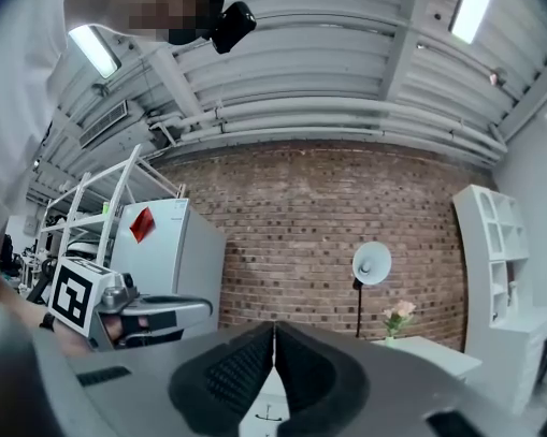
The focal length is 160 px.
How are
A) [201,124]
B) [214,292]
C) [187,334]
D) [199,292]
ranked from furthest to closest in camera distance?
[201,124] > [214,292] > [199,292] > [187,334]

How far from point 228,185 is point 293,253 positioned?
0.88 meters

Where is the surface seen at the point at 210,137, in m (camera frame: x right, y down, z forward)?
(-0.642, -0.834, 1.544)

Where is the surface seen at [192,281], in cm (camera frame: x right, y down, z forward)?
(-42.9, 32.7, 76.5)

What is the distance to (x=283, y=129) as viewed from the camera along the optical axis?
4.726 ft

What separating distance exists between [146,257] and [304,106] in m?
1.52

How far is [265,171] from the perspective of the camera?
1.50m

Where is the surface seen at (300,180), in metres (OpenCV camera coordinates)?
(0.233, -0.331, 1.405)

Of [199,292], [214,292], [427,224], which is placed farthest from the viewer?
[427,224]

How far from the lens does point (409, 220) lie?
3.702 feet

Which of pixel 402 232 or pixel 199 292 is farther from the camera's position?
pixel 402 232

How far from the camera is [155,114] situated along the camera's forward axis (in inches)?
61.31

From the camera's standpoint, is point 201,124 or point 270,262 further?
point 201,124

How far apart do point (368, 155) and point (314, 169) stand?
0.58 metres

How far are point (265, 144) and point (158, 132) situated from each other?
128.4 centimetres

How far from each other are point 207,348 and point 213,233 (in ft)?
3.35

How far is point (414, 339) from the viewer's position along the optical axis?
0.71 metres

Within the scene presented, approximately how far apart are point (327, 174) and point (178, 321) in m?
1.47

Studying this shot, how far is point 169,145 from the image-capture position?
5.513 feet

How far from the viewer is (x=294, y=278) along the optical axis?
1.10m

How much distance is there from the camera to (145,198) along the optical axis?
4.720 ft

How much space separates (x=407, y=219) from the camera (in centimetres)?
113.5

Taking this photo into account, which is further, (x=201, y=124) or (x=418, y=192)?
(x=201, y=124)
